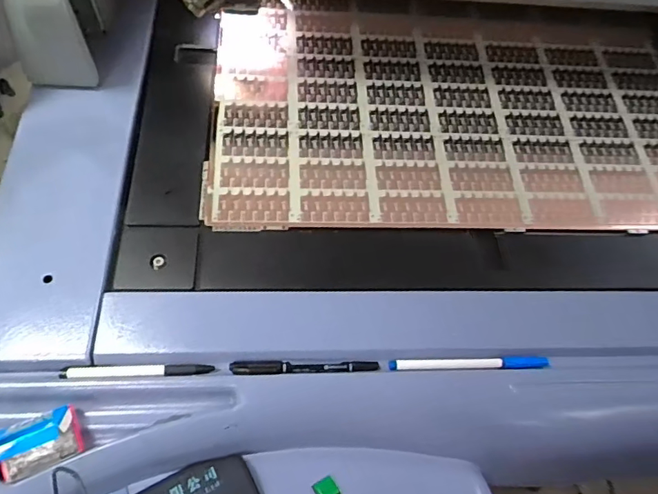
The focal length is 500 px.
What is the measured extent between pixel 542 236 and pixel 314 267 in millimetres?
268

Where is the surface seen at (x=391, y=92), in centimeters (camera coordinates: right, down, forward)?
(8.2, -20.3, 65.2)

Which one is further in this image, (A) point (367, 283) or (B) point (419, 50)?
(B) point (419, 50)

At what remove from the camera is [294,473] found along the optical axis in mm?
473

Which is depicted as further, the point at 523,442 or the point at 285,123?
the point at 285,123

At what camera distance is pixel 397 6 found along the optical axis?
0.74 meters

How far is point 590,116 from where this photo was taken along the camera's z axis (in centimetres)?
68.0

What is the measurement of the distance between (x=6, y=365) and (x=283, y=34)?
51.6 cm

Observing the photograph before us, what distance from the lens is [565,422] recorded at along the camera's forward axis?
0.51 meters

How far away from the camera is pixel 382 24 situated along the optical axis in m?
0.71

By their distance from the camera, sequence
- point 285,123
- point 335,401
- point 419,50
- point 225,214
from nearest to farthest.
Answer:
1. point 335,401
2. point 225,214
3. point 285,123
4. point 419,50

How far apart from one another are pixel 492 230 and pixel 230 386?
1.084 feet

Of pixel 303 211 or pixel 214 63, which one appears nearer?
pixel 303 211

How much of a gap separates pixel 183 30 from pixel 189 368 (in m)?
0.46

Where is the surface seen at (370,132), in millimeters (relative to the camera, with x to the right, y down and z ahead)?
(51, -142, 612)

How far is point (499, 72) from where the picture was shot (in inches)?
27.10

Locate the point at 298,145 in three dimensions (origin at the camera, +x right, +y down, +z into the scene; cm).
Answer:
(-3.7, -12.0, 59.1)

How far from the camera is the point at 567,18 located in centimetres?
77.6

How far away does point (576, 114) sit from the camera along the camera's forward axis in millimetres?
668

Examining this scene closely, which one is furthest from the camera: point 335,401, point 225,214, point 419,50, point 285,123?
point 419,50

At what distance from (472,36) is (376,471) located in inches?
23.55

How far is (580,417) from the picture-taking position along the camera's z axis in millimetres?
517

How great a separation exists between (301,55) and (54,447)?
0.53 m
